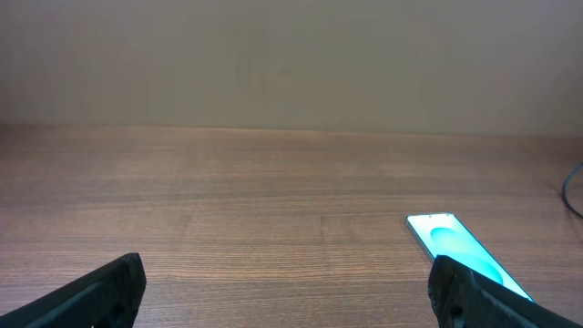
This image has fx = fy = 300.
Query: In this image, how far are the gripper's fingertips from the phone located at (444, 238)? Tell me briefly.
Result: The phone located at (444, 238) is 12.6 in away.
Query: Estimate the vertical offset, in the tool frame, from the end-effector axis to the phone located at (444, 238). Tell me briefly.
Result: Shift 6.4 in down.
